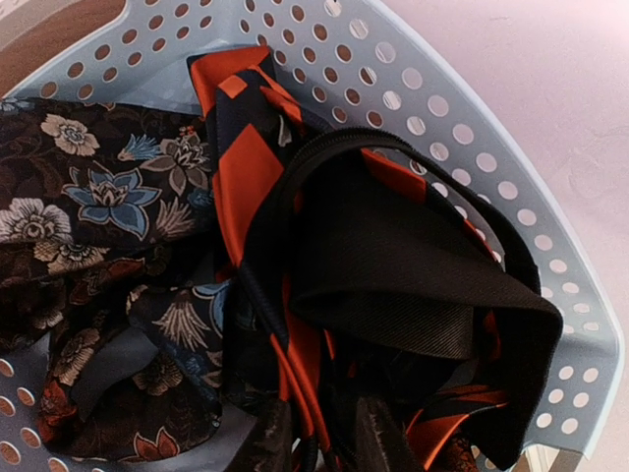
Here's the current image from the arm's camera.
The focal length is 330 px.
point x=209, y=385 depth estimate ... 9.8cm
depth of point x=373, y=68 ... 12.6cm
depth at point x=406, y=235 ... 10.5cm
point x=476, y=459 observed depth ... 12.9cm
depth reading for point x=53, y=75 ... 9.8cm
